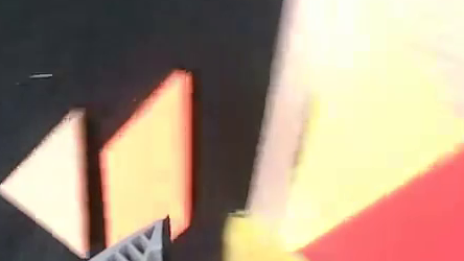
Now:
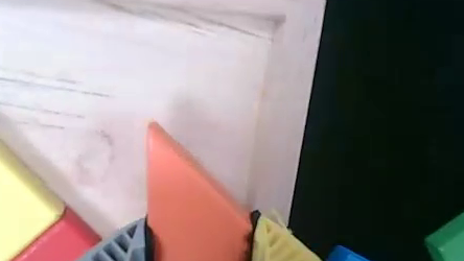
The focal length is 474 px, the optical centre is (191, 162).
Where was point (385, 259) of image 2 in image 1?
out of view
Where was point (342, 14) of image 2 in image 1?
out of view
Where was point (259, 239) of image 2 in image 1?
moved
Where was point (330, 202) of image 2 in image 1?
out of view
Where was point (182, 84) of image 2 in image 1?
out of view
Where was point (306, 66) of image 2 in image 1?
out of view
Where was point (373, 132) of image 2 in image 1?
out of view
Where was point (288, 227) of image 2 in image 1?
out of view
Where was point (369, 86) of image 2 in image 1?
out of view
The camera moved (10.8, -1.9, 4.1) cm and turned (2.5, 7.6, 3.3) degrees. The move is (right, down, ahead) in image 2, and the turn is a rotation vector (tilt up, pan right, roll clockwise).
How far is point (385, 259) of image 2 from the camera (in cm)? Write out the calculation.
Same point in image 1: out of view, so can't triangulate
Depth ≈ 15.2 cm
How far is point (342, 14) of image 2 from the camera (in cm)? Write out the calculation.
Same point in image 1: out of view, so can't triangulate
Depth ≈ 13.1 cm
